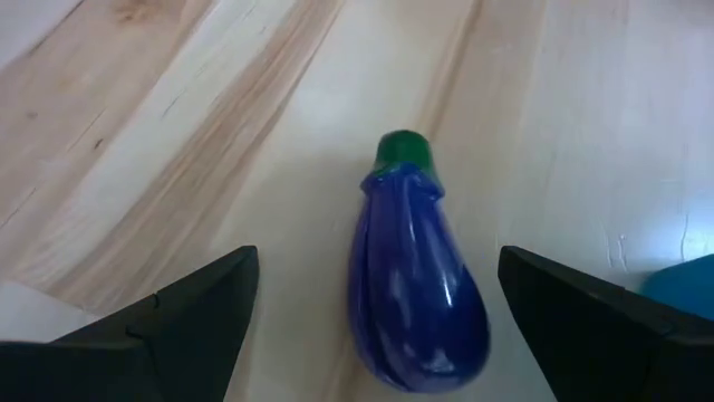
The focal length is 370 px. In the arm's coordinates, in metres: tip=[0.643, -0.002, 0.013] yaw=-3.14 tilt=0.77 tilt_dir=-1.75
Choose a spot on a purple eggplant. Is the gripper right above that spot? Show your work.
Purple eggplant: at (415, 278)
Where the gripper would land: (390, 262)
Offset right in the image ~ 0.002 m
Offset up in the image ~ -0.008 m
Image right, in the arm's axes = (cos(yaw), sin(yaw)) = (cos(-3.14), sin(-3.14)) = (-1.000, -0.002)
Image up, in the arm's axes = (-sin(yaw), cos(yaw)) = (0.002, -1.000)
Move = offset right * image right + offset up * image up = 0.002 * (-1.000, -0.002) + (-0.008) * (0.002, -1.000) = (-0.002, 0.008) m
New position = tip + move = (0.643, -0.002) + (-0.002, 0.008) = (0.641, 0.006) m
Distance to move = sqrt((-0.002)**2 + 0.008**2) = 0.008 m
Lined up (within 0.02 m)? 0.008 < 0.02, so yes
